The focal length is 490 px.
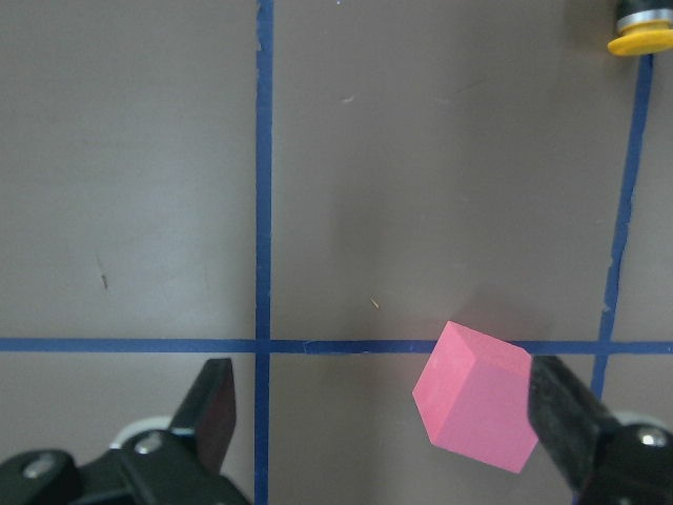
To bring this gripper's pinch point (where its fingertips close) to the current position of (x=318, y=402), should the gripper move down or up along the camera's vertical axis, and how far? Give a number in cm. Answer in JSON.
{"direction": "down", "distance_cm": 6.8}

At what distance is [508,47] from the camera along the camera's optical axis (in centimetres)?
30.2

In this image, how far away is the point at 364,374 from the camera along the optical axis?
0.34 meters

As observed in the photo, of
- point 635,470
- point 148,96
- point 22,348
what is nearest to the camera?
point 635,470

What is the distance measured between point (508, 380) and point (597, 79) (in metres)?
0.20

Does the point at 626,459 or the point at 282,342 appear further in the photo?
the point at 282,342

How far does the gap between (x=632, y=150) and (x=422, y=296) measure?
6.54 inches

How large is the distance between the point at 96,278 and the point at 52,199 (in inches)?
2.20

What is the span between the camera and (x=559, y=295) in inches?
13.29

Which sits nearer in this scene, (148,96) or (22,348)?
(148,96)

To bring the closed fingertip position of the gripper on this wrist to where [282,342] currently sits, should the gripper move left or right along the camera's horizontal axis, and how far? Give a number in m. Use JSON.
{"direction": "left", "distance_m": 0.054}

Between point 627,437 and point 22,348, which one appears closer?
point 627,437

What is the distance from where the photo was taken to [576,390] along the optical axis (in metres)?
0.12

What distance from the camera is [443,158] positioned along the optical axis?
314 mm

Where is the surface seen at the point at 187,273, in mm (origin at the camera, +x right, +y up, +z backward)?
(-103, -14, -321)

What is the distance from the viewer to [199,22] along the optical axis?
0.952 feet

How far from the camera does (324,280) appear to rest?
0.33m

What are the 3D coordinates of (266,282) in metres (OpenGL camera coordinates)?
(-0.052, -0.021, -0.325)

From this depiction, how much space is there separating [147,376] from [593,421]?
299 mm

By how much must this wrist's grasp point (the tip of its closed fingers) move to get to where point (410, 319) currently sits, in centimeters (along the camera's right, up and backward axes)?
(3.3, -0.8, -17.7)

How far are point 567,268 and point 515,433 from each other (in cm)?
11.8

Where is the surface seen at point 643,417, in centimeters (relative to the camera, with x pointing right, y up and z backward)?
(21.9, -12.2, -35.9)

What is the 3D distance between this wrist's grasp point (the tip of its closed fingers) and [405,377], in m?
0.20

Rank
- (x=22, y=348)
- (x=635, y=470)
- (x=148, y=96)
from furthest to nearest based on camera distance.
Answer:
(x=22, y=348) → (x=148, y=96) → (x=635, y=470)

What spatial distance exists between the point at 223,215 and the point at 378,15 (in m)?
0.15

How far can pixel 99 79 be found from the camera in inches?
11.57

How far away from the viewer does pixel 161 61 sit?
0.964 feet
